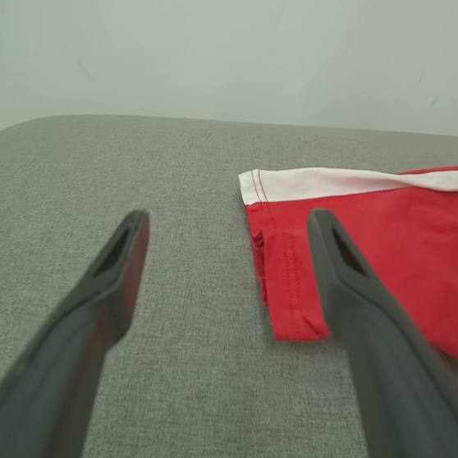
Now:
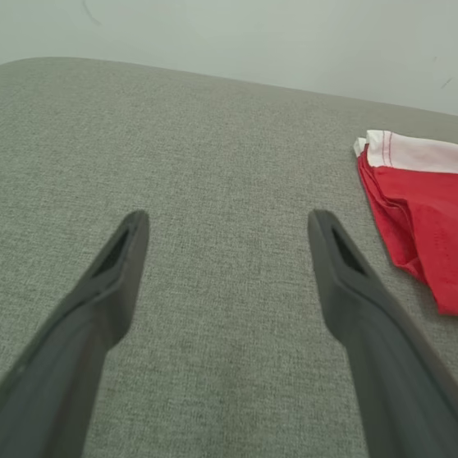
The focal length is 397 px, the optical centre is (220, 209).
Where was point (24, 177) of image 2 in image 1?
[37, 242]
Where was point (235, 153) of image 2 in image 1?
[234, 200]
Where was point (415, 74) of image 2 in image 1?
[401, 98]
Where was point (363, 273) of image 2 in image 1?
on the gripper
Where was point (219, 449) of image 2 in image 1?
out of view
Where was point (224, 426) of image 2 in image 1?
out of view
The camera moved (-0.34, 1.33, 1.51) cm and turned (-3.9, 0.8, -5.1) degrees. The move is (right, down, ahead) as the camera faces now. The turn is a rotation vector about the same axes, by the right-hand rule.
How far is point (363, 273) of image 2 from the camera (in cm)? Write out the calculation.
In image 1: it moves with the camera, so can't triangulate
Estimated depth ≈ 8.4 cm
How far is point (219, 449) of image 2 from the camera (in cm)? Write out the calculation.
In image 1: out of view, so can't triangulate
Estimated depth ≈ 15.3 cm
